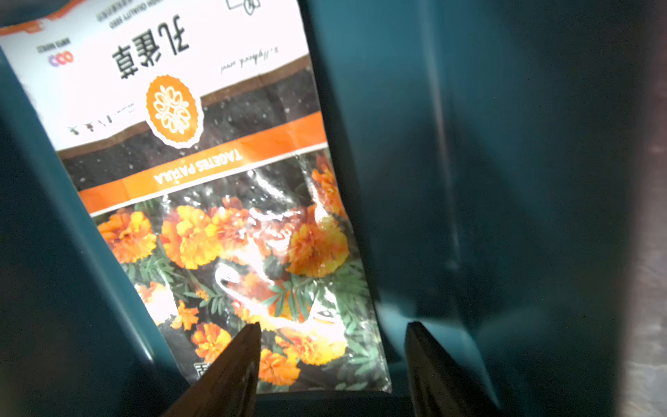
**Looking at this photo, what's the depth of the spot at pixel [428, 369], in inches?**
2.8

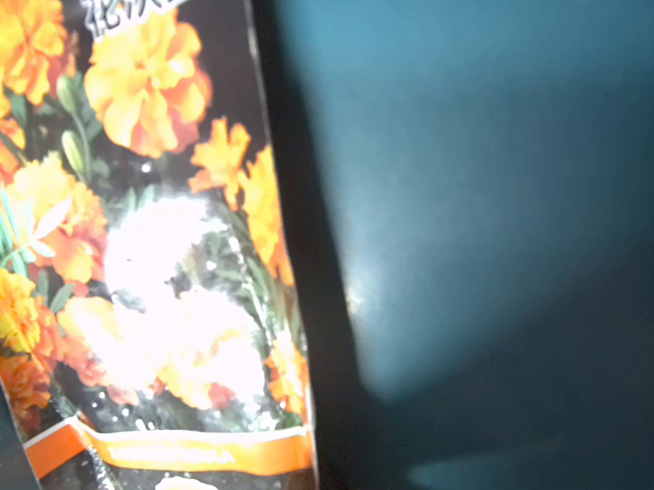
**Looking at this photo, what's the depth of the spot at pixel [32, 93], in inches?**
3.4

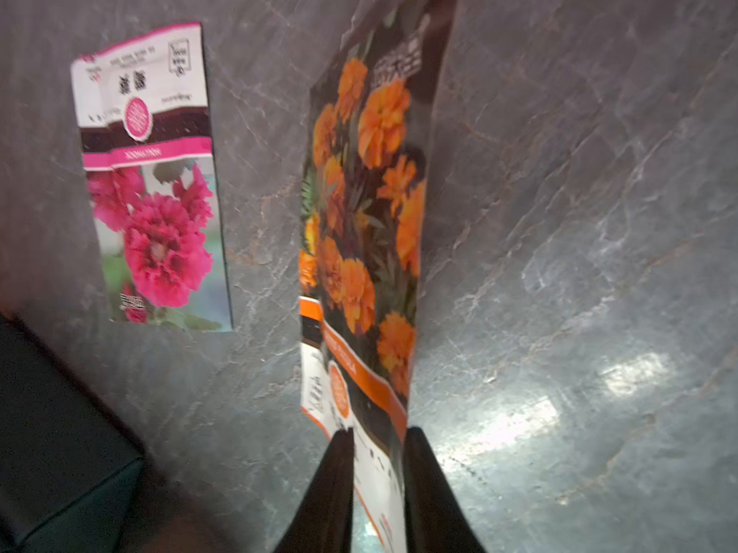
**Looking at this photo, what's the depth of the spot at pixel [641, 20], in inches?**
4.4

